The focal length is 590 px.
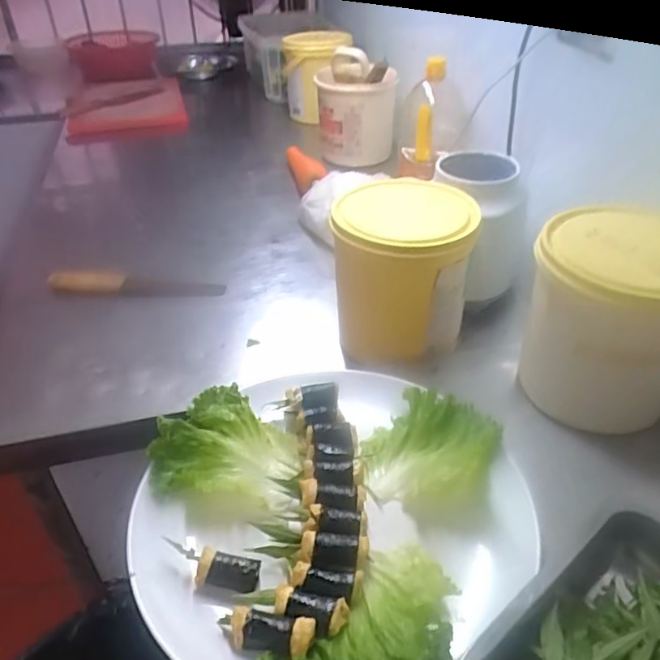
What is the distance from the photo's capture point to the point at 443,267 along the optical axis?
25.54 inches

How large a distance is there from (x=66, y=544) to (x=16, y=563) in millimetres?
767

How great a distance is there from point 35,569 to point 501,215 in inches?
53.84

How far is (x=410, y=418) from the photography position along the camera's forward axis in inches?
23.74

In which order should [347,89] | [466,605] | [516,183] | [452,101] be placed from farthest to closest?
[347,89] > [452,101] > [516,183] > [466,605]

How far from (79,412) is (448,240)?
48.0 cm

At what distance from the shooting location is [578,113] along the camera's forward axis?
904 millimetres

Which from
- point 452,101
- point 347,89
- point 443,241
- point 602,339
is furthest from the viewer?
point 347,89

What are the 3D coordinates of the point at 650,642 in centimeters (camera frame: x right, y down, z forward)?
(21.3, 20.8, 39.1)

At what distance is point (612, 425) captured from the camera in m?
0.63

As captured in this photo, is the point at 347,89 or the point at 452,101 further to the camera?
the point at 347,89

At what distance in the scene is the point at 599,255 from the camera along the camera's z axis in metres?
0.55

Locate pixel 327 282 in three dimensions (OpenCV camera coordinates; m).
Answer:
(-0.004, -0.074, 0.916)

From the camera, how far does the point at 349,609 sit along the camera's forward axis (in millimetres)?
461

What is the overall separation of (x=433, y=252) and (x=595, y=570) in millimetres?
340

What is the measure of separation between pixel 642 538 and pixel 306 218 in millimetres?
741

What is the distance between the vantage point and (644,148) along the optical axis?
981 millimetres

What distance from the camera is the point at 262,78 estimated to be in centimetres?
180.1

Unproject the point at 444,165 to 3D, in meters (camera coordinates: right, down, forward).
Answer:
(0.157, -0.226, 0.802)

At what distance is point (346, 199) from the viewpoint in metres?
0.74

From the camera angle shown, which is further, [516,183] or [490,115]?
[490,115]

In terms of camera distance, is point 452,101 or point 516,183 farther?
point 452,101

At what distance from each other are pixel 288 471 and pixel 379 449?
0.09 meters
